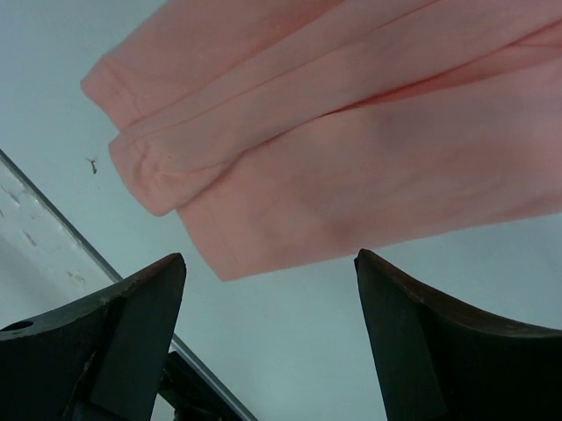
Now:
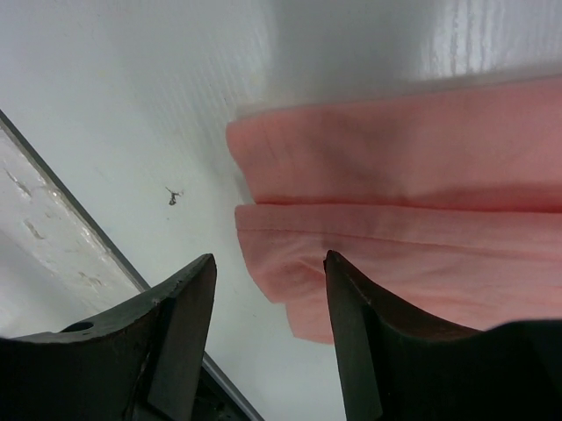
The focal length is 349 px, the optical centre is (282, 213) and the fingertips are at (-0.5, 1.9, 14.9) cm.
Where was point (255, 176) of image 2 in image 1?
[112, 112]
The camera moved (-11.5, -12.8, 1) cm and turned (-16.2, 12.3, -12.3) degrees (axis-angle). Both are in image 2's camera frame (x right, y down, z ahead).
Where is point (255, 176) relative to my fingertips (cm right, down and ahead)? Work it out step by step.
Match in image 1: (112, 112)
Lens distortion: small
With the camera's turn undone = (112, 112) rotated by (16.2, -12.3, 12.3) degrees = (14, -93)
Parallax in y = -93 - 176 = -269 px
Pixels from centre = -93 - 213 = -306 px
Depth = (focal length × move down - pixels from centre × move ahead) / parallax = (349 × (-12.8) - (-306) × 1) / (-269) = (-4467.2 - (-306)) / (-269) = -4161.2 / (-269) = 15.5 cm
Right of the camera = (x - centre x) × depth / focal length = (255 - 282) × 15.5 / 349 = -1.2 cm
Down from the camera = (y - centre y) × depth / focal length = (176 - 213) × 15.5 / 349 = -1.6 cm
Offset = (right, down, depth) - fingertips = (-1.2, -1.6, 15.5) - (-0.5, 1.9, 14.9) = (-0.7, -3.5, 0.6) cm
Would closing now pinch that exact spot? no
